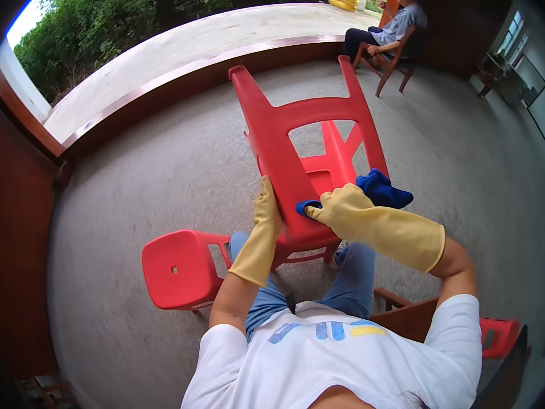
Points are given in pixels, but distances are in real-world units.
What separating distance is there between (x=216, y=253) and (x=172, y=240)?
528mm

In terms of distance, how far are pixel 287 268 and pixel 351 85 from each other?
3.210 ft

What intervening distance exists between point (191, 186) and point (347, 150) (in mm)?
1024

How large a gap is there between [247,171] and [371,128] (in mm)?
1023

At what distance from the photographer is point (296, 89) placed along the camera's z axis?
174.5 cm

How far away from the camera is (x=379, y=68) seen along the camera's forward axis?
180.4 cm

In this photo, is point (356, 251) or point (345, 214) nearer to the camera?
point (345, 214)

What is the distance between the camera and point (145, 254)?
710 millimetres

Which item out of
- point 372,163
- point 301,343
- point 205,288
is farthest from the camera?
point 205,288

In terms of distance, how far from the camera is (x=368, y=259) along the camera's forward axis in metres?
0.698

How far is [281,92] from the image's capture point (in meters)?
1.740

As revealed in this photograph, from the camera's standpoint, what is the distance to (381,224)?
312mm

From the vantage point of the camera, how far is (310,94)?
5.545 feet

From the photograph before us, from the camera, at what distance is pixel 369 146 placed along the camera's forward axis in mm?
449

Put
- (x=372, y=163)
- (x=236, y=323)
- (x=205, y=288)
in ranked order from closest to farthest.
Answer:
(x=236, y=323) → (x=372, y=163) → (x=205, y=288)

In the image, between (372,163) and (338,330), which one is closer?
(338,330)

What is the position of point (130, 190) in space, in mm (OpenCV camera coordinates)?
(-1103, -107, 1342)

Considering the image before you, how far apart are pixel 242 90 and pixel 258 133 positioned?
136 millimetres

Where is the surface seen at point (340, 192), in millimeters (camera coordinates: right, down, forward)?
(121, -22, 359)

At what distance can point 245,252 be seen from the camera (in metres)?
0.407

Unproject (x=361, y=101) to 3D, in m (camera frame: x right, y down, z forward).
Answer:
(0.238, -0.280, 0.478)

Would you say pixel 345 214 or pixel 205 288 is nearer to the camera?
pixel 345 214

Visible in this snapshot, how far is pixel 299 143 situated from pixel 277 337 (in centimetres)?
131.7
